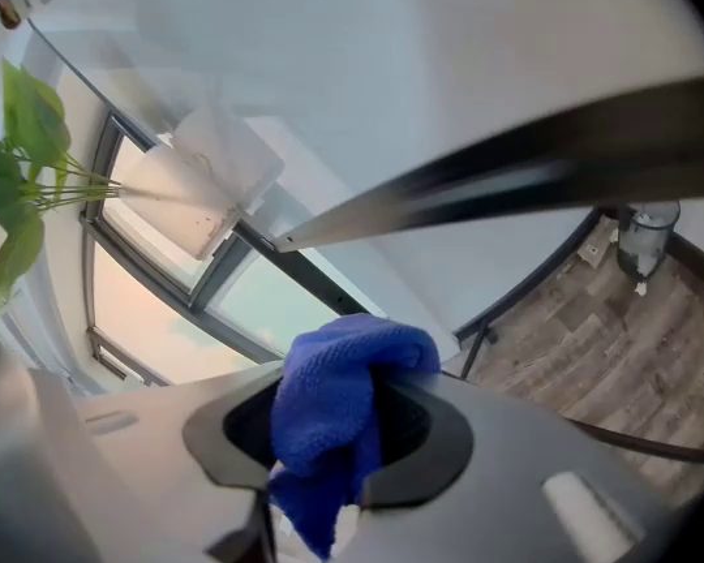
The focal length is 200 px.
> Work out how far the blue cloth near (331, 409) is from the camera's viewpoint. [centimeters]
8.1cm
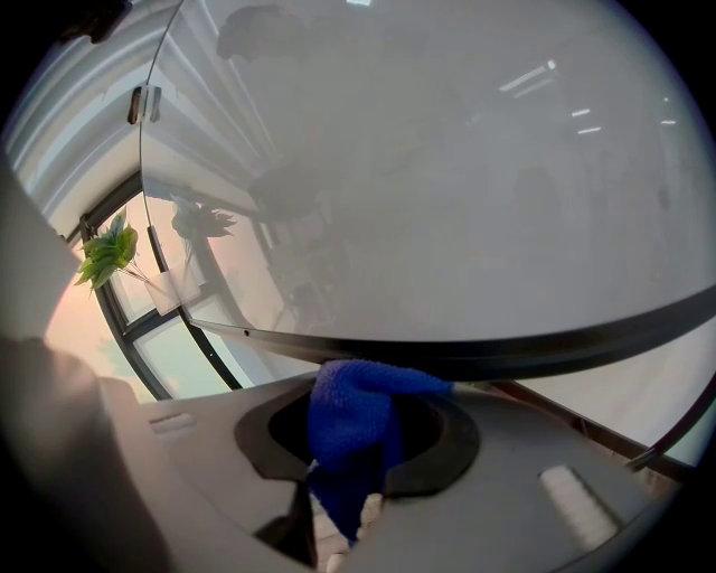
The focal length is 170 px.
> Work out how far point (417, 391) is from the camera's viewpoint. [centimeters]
7.1cm
